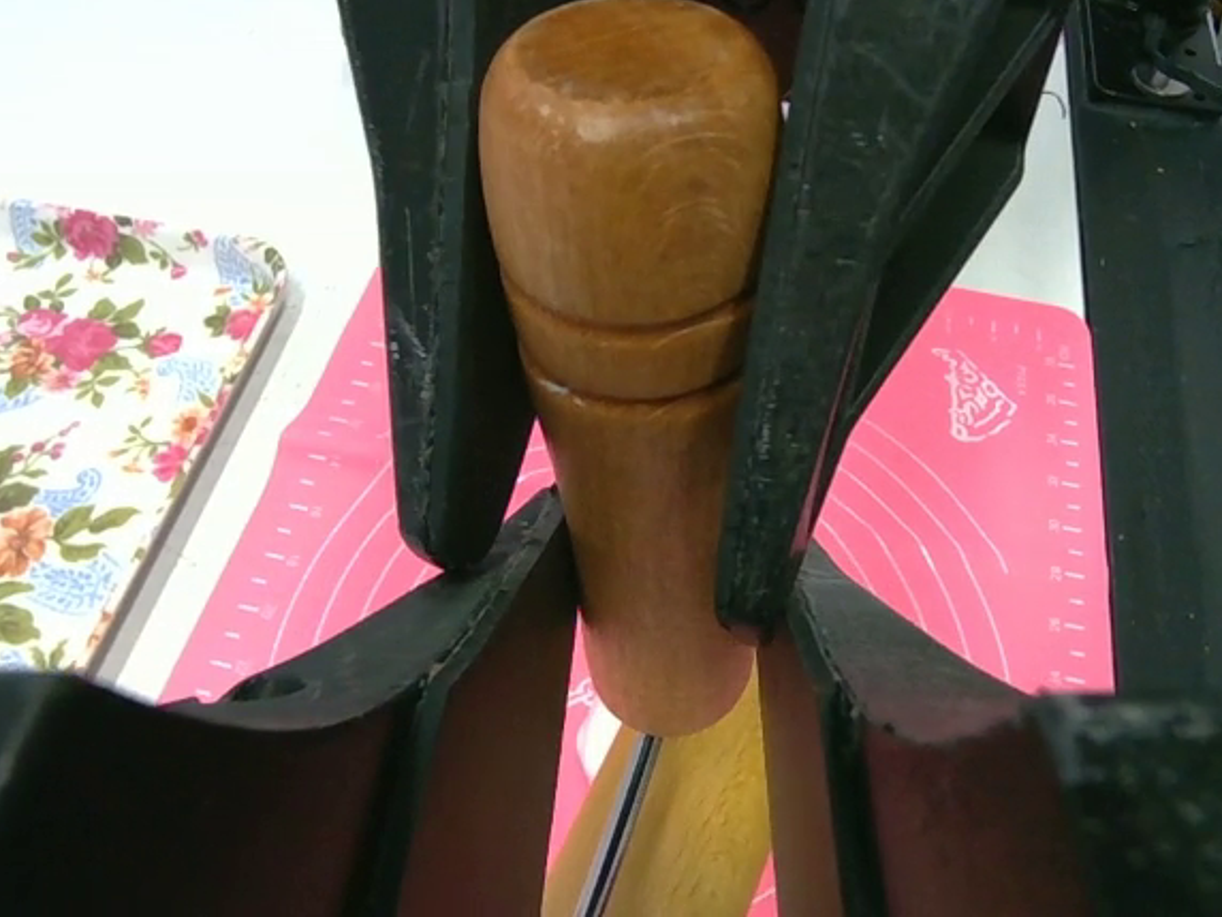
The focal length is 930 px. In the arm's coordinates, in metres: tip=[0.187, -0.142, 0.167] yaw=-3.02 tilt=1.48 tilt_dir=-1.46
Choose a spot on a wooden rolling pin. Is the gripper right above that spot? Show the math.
Wooden rolling pin: pixel (629, 95)
Spot straight below the gripper: (638, 765)
Offset right in the image ~ -0.007 m
Offset up in the image ~ -0.005 m (measured in the arm's xy plane; from this camera angle, the point appears above the landing spot)
Image right, in the arm's axes = (cos(yaw), sin(yaw)) = (cos(-3.02), sin(-3.02)) = (-0.993, -0.121)
Image up, in the arm's axes = (-sin(yaw), cos(yaw)) = (0.121, -0.993)
Move = offset right * image right + offset up * image up = -0.007 * (-0.993, -0.121) + (-0.005) * (0.121, -0.993) = (0.006, 0.006) m
Goal = tip + move = (0.187, -0.142) + (0.006, 0.006) = (0.193, -0.136) m
Length of the move = sqrt(0.006**2 + 0.006**2) = 0.008 m
Lined up (within 0.02 m)? 0.008 < 0.02, so yes
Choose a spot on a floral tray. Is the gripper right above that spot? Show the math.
Floral tray: pixel (30, 334)
Spot straight below the gripper: (638, 765)
Offset right in the image ~ -0.243 m
Offset up in the image ~ 0.153 m
Image right, in the arm's axes = (cos(yaw), sin(yaw)) = (cos(-3.02), sin(-3.02)) = (-0.993, -0.121)
Image up, in the arm's axes = (-sin(yaw), cos(yaw)) = (0.121, -0.993)
Move = offset right * image right + offset up * image up = -0.243 * (-0.993, -0.121) + 0.153 * (0.121, -0.993) = (0.260, -0.123) m
Goal = tip + move = (0.187, -0.142) + (0.260, -0.123) = (0.447, -0.265) m
Length of the move = sqrt(0.260**2 + (-0.123)**2) = 0.288 m
Lined up (within 0.02 m)? 0.288 >= 0.02, so no
